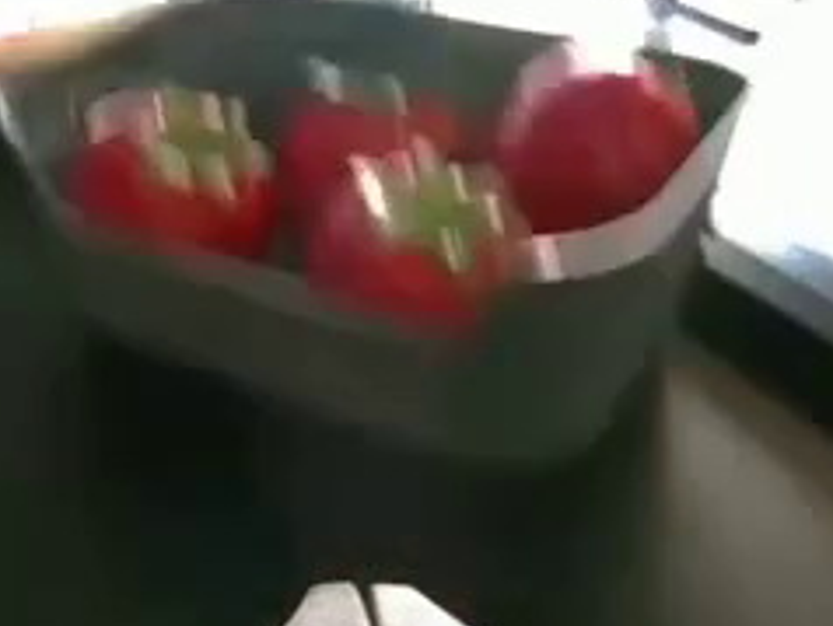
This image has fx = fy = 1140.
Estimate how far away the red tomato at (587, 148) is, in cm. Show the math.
Actual size ≈ 5.4 cm
Edges: (498, 148), (694, 148)
Size in the image = 694 - 498 = 196 px
Distance = focal length · actual size / size in the image = 1140 · 5.4 / 196 = 31.4 cm
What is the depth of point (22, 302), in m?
0.41
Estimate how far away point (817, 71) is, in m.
2.65
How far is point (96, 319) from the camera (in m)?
0.37
